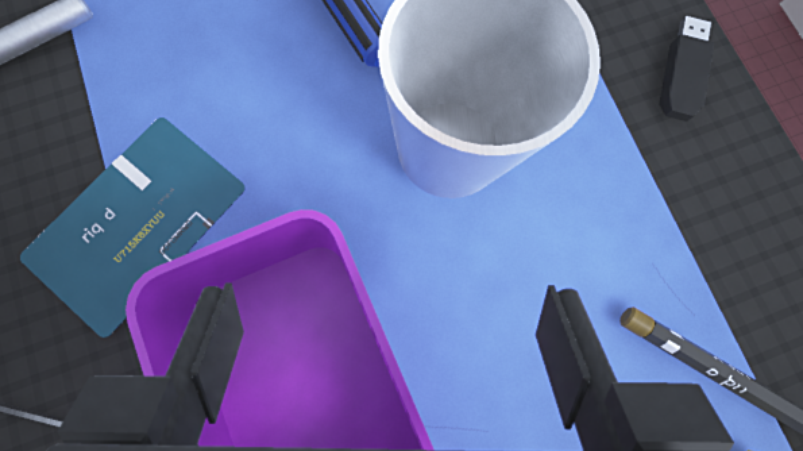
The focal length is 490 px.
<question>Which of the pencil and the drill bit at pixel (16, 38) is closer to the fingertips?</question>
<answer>The pencil</answer>
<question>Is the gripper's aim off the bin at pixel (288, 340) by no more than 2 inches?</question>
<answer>No</answer>
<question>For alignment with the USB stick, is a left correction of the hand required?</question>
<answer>No</answer>
